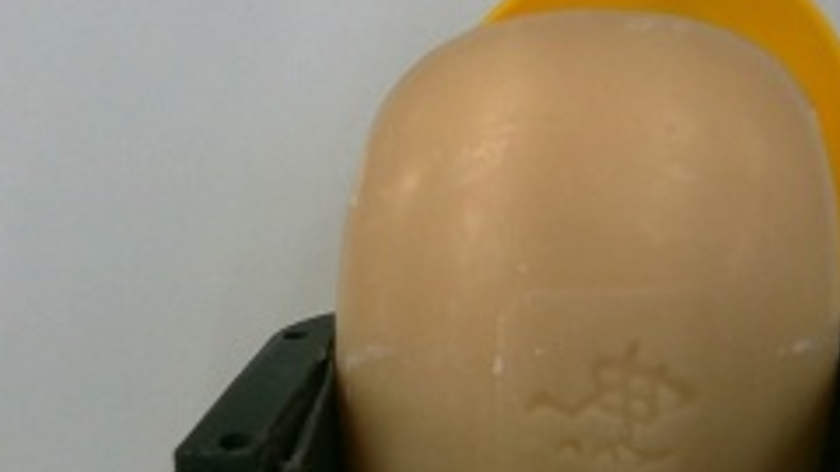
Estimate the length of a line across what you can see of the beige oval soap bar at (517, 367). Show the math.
Actual span ≈ 5.5 cm
Edges: (341, 367), (834, 367)
Span in the image = 834 - 341 = 493 px
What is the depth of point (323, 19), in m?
0.184
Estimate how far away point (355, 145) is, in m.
0.179
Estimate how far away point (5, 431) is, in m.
0.174
